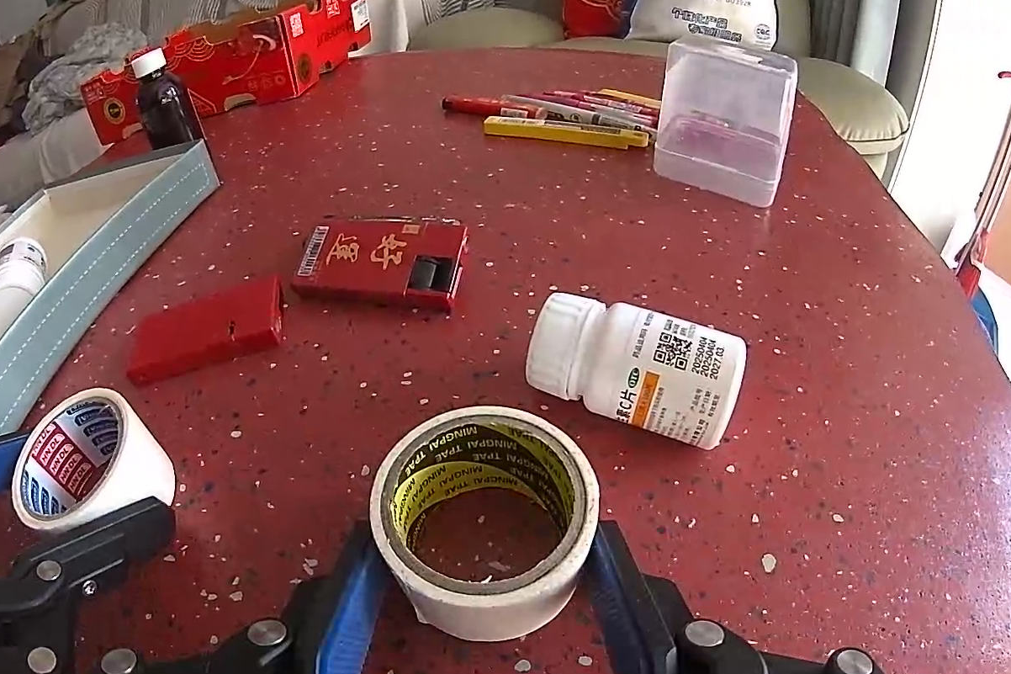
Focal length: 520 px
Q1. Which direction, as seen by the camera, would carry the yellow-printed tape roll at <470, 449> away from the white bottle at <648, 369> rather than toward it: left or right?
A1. Left.

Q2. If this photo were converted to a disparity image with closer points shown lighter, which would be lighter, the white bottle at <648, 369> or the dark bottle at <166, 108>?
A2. The white bottle.

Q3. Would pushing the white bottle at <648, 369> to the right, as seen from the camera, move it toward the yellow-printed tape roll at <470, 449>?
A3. No.

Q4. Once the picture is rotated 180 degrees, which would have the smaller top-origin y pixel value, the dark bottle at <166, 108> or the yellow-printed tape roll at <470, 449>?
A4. The yellow-printed tape roll.

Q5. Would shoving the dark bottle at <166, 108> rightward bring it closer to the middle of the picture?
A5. Yes.

